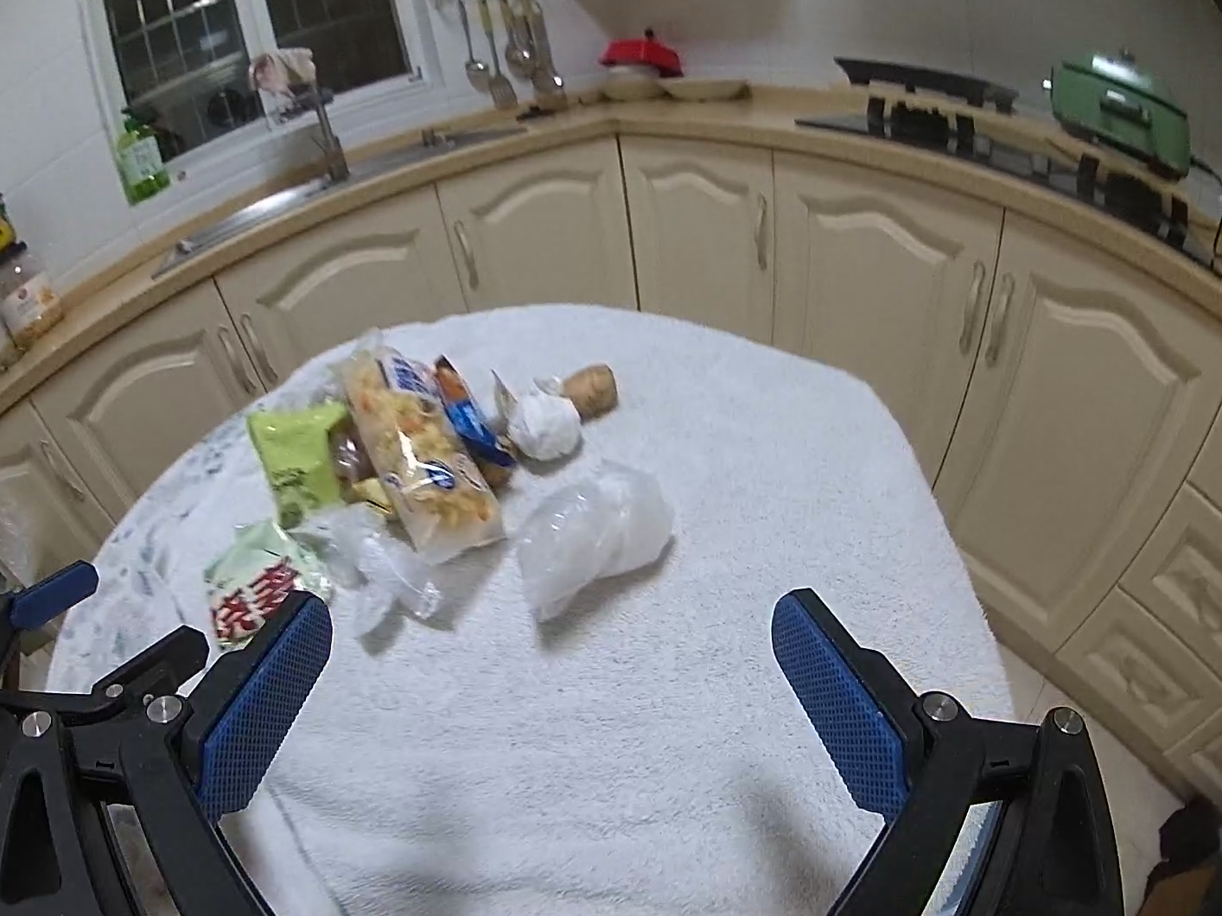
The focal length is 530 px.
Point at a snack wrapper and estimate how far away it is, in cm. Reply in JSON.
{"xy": [446, 505], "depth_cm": 23.7}
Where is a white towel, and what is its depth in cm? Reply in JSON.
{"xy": [604, 798], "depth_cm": 15.4}
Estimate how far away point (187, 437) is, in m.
0.817
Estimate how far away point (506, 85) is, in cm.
135.0
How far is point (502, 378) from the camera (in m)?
0.369
